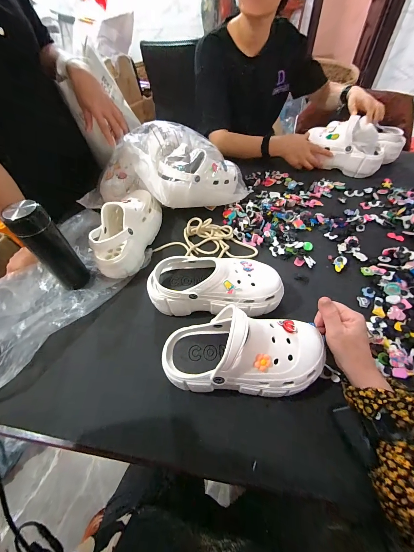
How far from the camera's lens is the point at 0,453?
1027 millimetres

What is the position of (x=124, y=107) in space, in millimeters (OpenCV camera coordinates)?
(-288, -588, 821)

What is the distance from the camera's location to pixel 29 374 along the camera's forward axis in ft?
1.402

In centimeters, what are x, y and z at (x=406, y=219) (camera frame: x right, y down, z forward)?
(51.6, -14.5, 60.7)

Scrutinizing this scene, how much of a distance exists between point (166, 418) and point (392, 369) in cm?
38.1

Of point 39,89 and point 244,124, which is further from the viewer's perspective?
point 244,124

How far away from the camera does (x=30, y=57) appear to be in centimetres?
50.9

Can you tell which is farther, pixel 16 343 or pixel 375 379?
pixel 16 343

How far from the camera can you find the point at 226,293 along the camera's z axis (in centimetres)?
40.9

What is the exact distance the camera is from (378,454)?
0.300 metres

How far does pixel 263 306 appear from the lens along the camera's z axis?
17.07 inches

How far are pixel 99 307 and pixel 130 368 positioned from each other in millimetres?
151

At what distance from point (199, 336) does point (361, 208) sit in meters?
0.602

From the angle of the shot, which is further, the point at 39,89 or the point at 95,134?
the point at 95,134

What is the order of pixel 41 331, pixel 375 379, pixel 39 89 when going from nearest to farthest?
pixel 375 379 < pixel 41 331 < pixel 39 89

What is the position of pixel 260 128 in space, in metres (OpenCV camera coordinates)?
(0.238, -0.661, 1.049)

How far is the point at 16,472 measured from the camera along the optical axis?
1003 mm

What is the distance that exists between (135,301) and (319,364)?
35.4cm

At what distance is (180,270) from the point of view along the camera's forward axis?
1.596ft

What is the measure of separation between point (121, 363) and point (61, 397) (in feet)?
0.338

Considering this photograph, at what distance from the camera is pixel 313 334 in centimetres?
36.0

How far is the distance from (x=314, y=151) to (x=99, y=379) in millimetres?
860

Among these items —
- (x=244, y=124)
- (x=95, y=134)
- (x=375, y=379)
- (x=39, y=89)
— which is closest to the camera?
(x=375, y=379)
